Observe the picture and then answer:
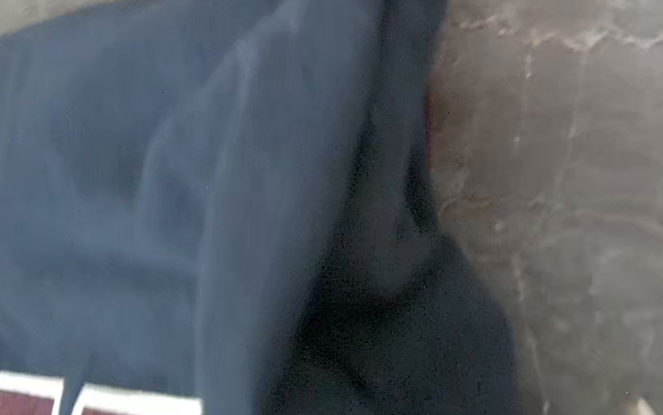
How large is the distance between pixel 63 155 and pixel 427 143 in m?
0.10

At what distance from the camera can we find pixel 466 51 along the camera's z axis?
0.373ft

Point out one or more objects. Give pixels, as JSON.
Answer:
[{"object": "cloth", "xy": [372, 225]}]

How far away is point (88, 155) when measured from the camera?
0.523 ft

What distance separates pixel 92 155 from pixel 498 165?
0.352 ft

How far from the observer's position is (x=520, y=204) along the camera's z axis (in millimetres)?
104

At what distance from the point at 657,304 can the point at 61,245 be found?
156mm

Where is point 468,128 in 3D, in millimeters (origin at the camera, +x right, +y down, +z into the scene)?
(29, -16, 112)

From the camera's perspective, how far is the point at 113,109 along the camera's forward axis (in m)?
0.15

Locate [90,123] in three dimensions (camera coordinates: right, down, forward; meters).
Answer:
(-0.059, -0.020, 0.159)

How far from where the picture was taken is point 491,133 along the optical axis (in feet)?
0.36

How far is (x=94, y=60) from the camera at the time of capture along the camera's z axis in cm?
16.0

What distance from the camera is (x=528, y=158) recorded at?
0.339ft

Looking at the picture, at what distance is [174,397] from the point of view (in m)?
0.15
